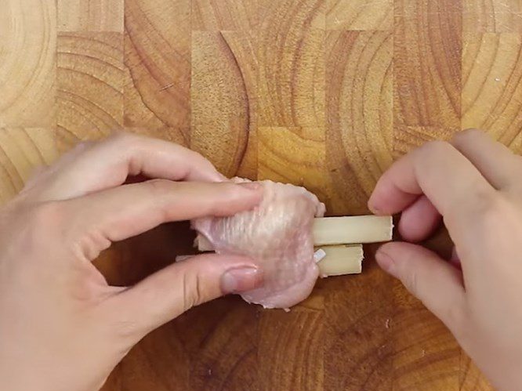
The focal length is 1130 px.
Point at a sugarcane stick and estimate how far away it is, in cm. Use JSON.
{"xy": [331, 258], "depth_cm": 56.5}
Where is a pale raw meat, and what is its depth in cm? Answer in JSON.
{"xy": [272, 241], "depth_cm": 55.1}
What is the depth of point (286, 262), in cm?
55.6
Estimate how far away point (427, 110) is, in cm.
57.4
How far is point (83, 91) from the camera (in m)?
0.576
